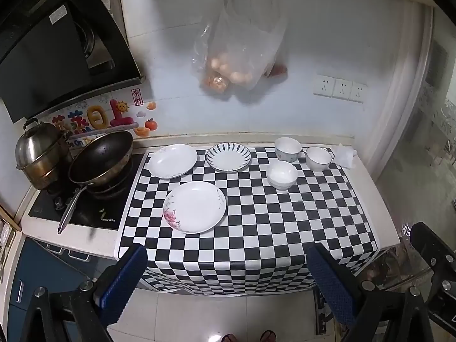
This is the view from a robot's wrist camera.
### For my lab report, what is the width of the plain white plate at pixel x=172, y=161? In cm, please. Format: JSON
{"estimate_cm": 20.8}

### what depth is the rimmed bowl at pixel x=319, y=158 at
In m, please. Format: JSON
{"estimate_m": 0.682}

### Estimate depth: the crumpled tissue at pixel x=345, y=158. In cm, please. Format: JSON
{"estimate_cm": 70.9}

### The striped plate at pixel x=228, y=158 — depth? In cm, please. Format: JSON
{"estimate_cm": 75.7}

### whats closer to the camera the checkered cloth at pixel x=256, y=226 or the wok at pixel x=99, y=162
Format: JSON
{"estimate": "checkered cloth"}

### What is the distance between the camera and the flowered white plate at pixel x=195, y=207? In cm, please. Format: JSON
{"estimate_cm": 59.4}

